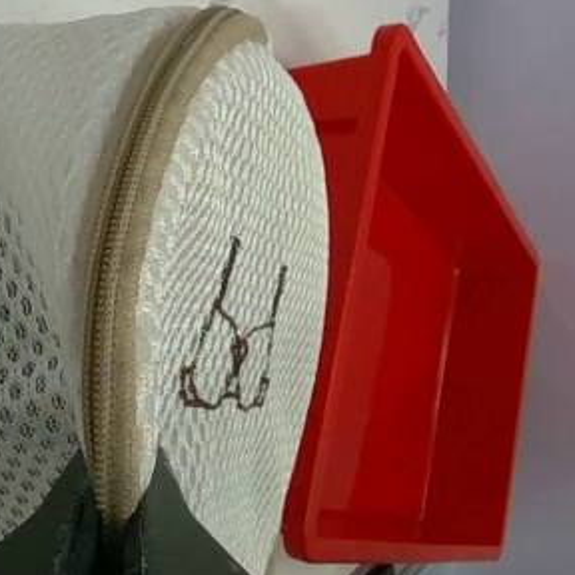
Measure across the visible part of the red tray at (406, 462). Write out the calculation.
Physical span ≈ 31.4 cm
Edge pixels: (407, 561), (416, 44)
Apparent span = sqrt((416 - 407)^2 + (561 - 44)^2) = 517 px
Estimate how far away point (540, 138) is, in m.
0.729
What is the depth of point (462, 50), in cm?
75.5
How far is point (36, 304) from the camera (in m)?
0.139
